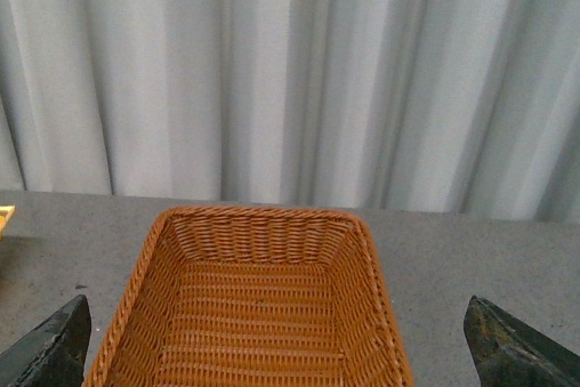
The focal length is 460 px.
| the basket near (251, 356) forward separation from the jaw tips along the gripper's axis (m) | 0.22 |
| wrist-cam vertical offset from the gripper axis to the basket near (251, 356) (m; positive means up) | -0.26 |
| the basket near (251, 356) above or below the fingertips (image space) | below |
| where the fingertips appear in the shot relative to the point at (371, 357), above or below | above |
